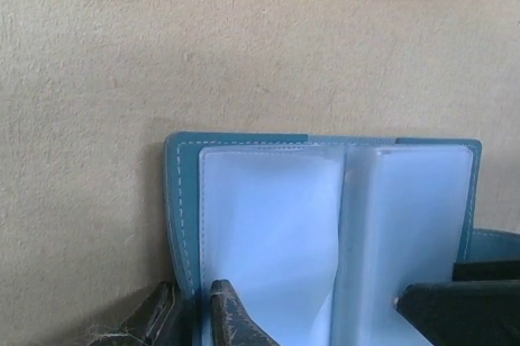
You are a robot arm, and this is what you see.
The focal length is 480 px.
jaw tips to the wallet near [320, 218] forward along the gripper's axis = 3.0 centimetres
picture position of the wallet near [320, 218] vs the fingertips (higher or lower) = Higher
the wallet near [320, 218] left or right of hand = Right
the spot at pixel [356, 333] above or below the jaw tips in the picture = Below
